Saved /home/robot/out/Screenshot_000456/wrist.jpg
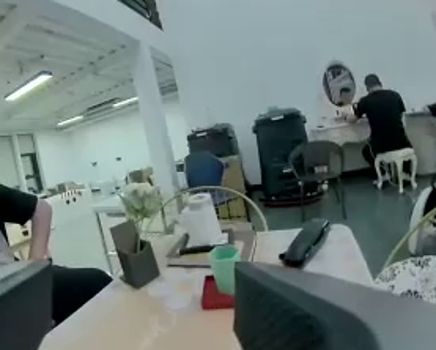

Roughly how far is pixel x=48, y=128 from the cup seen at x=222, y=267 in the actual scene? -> 5.93m
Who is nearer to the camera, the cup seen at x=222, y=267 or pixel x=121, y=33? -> The cup seen at x=222, y=267
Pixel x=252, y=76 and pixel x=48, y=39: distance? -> 2.72m
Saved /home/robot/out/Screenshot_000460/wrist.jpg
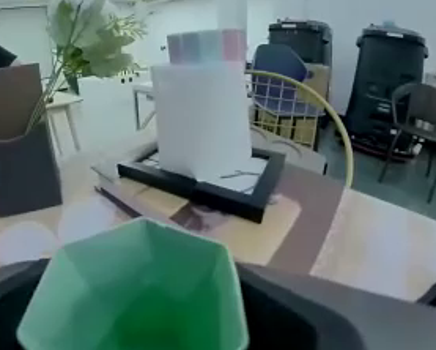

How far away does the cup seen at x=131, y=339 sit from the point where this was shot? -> 0.12m
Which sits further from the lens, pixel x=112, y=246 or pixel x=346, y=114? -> Pixel x=346, y=114
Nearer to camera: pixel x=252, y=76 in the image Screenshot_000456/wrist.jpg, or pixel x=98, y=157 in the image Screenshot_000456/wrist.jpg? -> Pixel x=252, y=76 in the image Screenshot_000456/wrist.jpg
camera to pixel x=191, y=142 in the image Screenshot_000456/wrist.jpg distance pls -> 2.87m
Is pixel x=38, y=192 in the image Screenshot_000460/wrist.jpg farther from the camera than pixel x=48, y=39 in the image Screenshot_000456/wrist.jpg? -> Nope
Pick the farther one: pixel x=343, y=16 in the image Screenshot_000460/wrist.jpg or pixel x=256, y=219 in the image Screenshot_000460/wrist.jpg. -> Pixel x=343, y=16 in the image Screenshot_000460/wrist.jpg
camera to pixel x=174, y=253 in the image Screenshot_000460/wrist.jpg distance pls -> 0.11m
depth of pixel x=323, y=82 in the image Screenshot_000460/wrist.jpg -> 1.94m
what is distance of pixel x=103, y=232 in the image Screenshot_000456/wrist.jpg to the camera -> 2.26m
